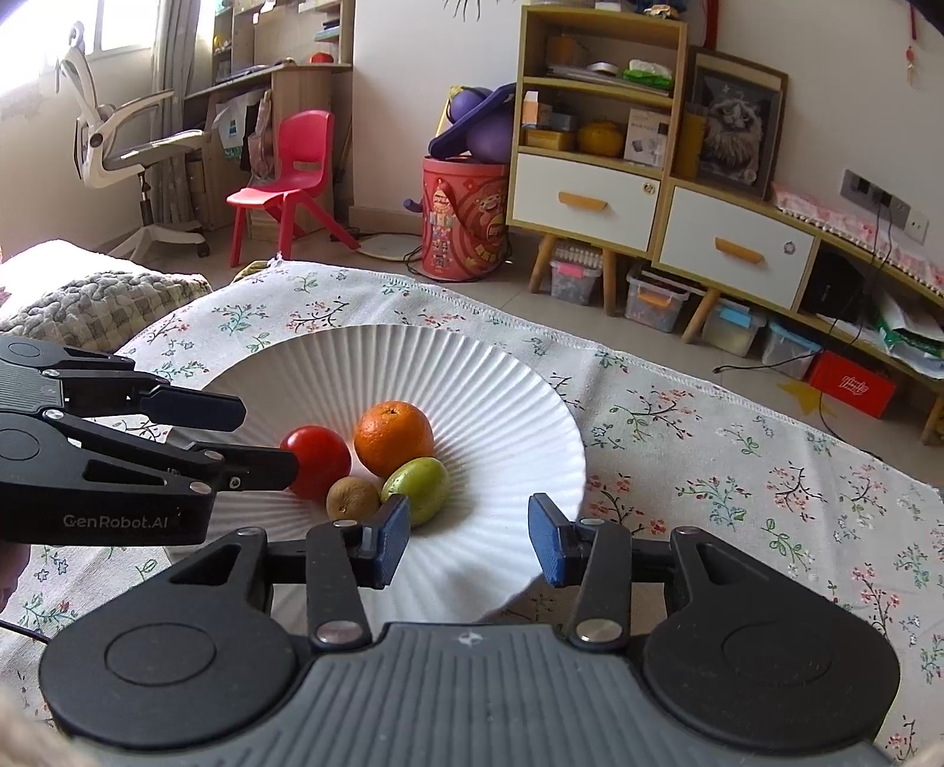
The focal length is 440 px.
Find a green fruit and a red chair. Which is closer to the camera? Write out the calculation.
Green fruit: at (416, 481), depth ≈ 19.4 cm
Red chair: at (289, 171), depth ≈ 128.3 cm
Compare the depths: 19.4 < 128.3
Closer: green fruit
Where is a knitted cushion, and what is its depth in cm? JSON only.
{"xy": [101, 295], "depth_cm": 32.4}
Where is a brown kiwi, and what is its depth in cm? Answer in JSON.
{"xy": [353, 499], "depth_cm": 18.8}
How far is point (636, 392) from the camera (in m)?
0.310
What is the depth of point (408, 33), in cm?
110.2
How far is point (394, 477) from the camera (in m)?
0.198
